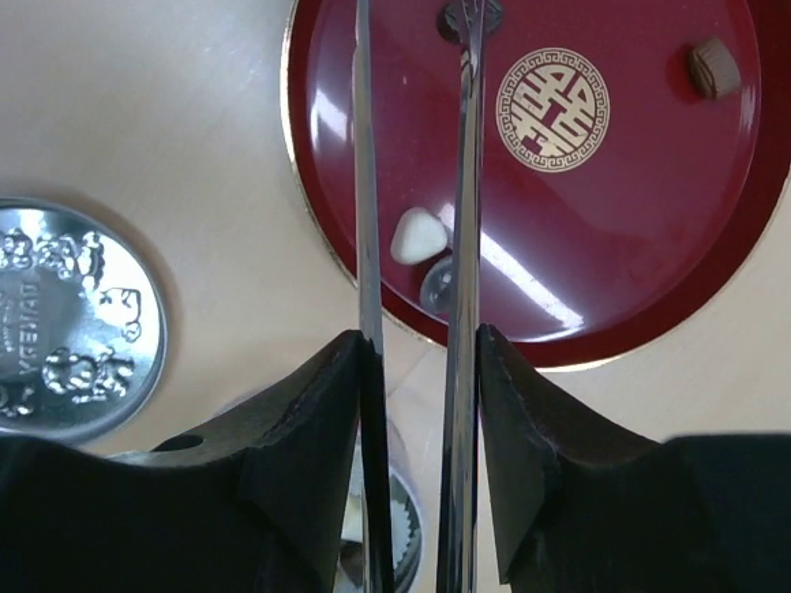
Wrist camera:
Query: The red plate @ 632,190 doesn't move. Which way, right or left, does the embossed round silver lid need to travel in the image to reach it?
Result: right
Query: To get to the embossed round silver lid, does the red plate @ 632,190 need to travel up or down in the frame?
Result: down
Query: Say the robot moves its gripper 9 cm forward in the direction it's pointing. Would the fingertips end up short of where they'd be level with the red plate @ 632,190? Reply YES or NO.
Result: YES
